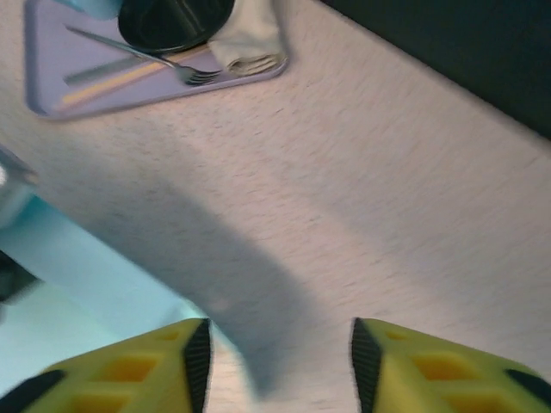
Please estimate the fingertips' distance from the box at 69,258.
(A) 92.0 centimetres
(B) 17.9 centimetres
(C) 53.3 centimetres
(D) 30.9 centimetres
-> (B) 17.9 centimetres
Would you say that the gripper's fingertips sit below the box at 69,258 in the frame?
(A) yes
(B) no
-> (A) yes
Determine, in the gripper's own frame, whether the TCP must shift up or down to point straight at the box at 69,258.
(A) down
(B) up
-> (A) down
